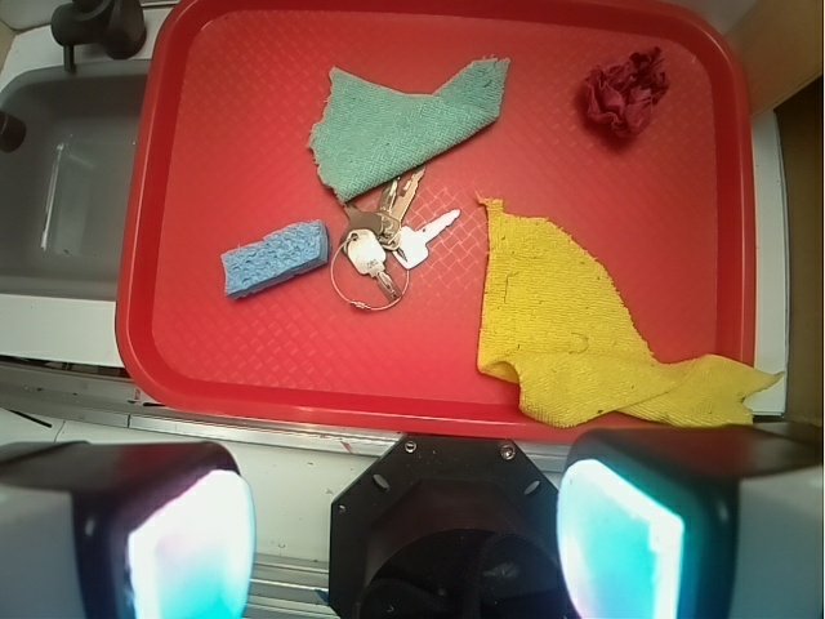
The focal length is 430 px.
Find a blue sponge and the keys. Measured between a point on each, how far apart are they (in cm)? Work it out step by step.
Blue sponge: at (273, 257), depth ≈ 27.2 cm
Keys: at (375, 248), depth ≈ 27.8 cm
Difference in the image plane ≈ 6.5 cm
Depth difference = 27.8 - 27.2 = 0.6 cm
Straight-line distance = √(difference in the image plane² + depth difference²) = √(6.5² + 0.6²) = 6.5 cm
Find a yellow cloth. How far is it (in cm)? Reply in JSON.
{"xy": [567, 323], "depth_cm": 27.1}
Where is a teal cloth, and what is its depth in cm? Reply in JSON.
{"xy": [402, 125], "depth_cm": 28.3}
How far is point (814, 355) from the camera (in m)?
0.253
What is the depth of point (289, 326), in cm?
28.5
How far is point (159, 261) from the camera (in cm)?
29.2
